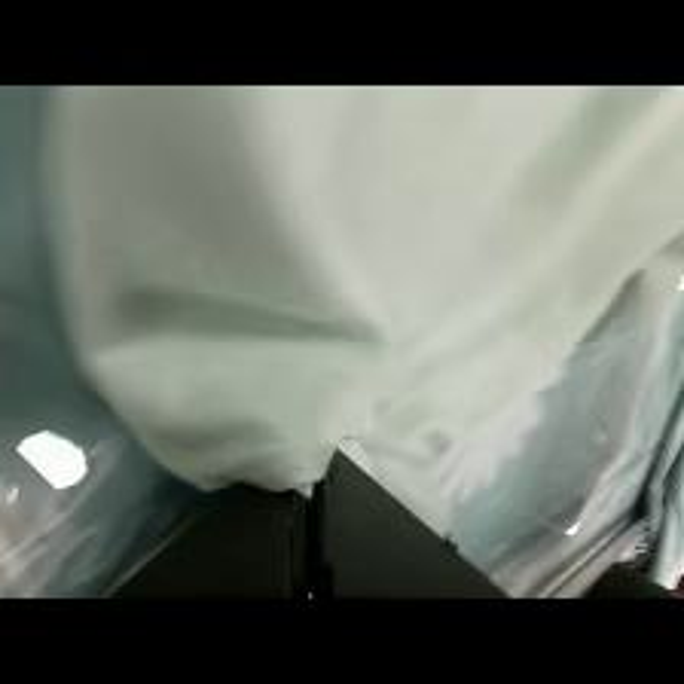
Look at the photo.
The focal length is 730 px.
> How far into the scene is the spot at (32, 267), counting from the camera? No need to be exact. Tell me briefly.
136 mm.
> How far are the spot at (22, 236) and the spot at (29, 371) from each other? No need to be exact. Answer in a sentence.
It comes to 27 mm.
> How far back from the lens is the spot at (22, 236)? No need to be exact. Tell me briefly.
Roughly 133 mm from the viewpoint.
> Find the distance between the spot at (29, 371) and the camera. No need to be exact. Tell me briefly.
Close to 143 mm.
